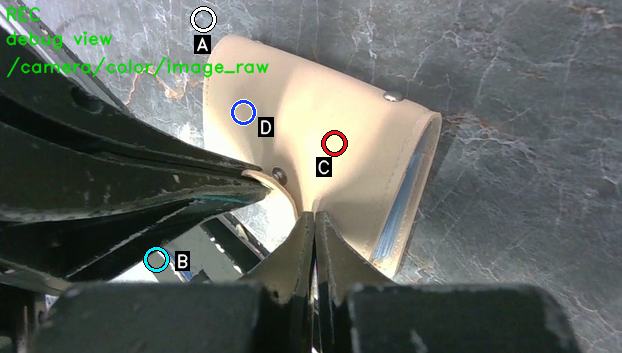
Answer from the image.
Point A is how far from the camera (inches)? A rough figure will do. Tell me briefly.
Estimated at 8 inches.

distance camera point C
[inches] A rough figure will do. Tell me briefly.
Maybe 5 inches.

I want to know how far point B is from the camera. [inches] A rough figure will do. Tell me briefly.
13 inches or so.

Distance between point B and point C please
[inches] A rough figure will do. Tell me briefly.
Somewhere around 10 inches.

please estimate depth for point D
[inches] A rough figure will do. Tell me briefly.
6 inches or so.

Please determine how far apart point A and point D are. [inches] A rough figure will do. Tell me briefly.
About 3 inches apart.

